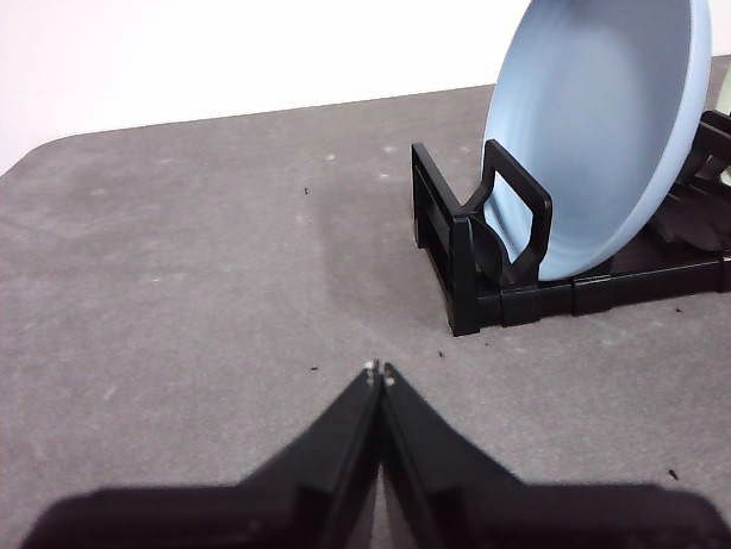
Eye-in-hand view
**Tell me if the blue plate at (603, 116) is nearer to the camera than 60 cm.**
Yes.

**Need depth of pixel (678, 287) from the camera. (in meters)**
0.328 m.

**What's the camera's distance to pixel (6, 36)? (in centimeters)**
65.5 cm.

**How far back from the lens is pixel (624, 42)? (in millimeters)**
304 mm.

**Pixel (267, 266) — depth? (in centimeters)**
40.6 cm.

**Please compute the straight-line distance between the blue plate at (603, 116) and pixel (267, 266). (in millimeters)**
247 mm.

